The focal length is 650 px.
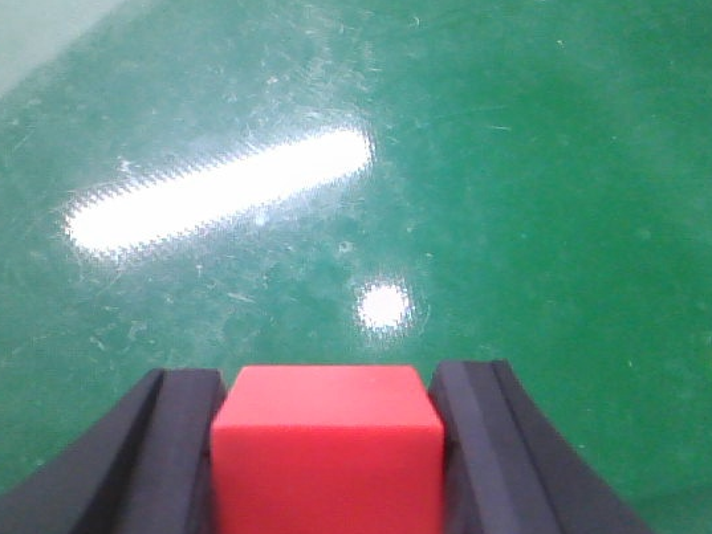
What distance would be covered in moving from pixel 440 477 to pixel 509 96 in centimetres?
36.5

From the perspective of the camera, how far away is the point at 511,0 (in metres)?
0.462

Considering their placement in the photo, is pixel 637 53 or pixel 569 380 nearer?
pixel 569 380

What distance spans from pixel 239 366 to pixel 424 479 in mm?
257

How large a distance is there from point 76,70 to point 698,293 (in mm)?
403

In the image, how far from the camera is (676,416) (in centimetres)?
33.6

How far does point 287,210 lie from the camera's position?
1.260ft

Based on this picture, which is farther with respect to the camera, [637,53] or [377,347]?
[637,53]

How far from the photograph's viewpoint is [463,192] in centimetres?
39.0

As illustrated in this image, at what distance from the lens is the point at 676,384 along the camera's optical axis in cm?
34.3

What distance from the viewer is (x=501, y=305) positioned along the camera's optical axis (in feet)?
1.180

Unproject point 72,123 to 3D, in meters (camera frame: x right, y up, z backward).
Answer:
(-0.180, 0.091, -0.410)

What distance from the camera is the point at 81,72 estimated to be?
429 mm

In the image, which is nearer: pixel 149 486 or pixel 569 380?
pixel 149 486

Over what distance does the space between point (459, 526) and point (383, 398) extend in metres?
0.024

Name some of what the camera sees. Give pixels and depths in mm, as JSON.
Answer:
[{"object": "plain red cube", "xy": [324, 473], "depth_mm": 96}]

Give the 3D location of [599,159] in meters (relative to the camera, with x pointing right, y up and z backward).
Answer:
(0.147, 0.065, -0.402)

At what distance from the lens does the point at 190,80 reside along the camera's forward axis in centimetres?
42.8
